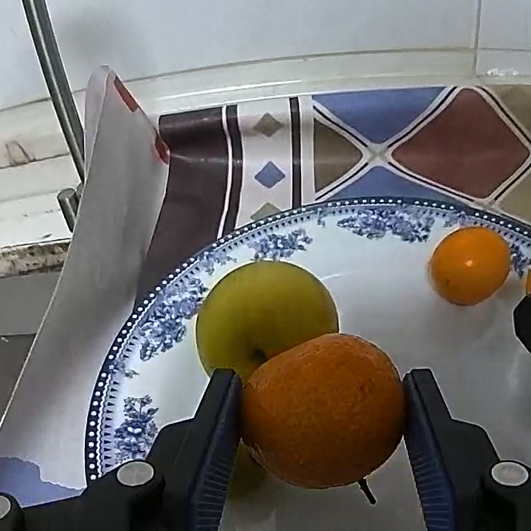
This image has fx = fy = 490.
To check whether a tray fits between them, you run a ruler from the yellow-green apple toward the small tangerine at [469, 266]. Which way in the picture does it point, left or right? right
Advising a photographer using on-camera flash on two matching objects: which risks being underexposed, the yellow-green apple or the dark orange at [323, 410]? the yellow-green apple
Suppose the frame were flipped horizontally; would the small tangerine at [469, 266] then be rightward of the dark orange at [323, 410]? no
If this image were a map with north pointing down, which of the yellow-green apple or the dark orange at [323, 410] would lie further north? the dark orange
